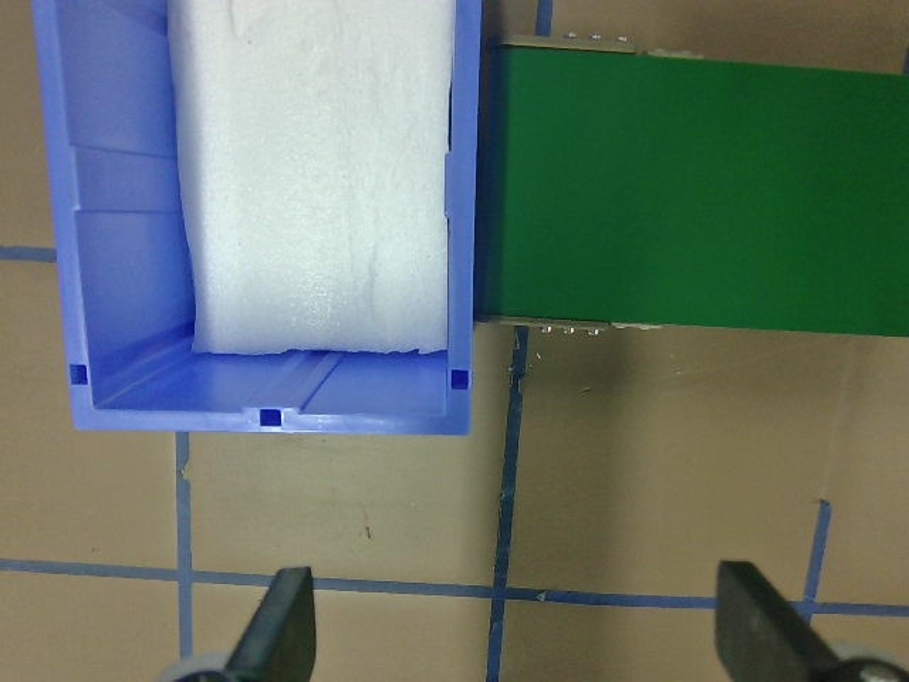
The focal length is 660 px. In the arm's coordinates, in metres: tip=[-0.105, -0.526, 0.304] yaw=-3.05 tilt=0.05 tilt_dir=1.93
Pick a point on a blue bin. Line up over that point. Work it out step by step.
Blue bin: at (137, 377)
Spot straight below the gripper: (473, 354)
Error right in the picture ≈ -0.191 m
Error up in the picture ≈ 0.009 m, ignoring height (the point only appears below the landing spot because of the viewpoint)
Picture right, in the arm's axes = (cos(yaw), sin(yaw)) = (cos(-3.05), sin(-3.05)) = (-0.996, -0.091)
Picture up, in the arm's axes = (-sin(yaw), cos(yaw)) = (0.091, -0.996)
Move = error right · picture right + error up · picture up = -0.191 · (-0.996, -0.091) + 0.009 · (0.091, -0.996) = (0.191, 0.008) m
Target = tip + move = (-0.105, -0.526) + (0.191, 0.008) = (0.086, -0.518) m
Length of the move = √(0.191² + 0.008²) = 0.191 m
Already lined up (within 0.02 m)? 0.191 ≥ 0.02, so no
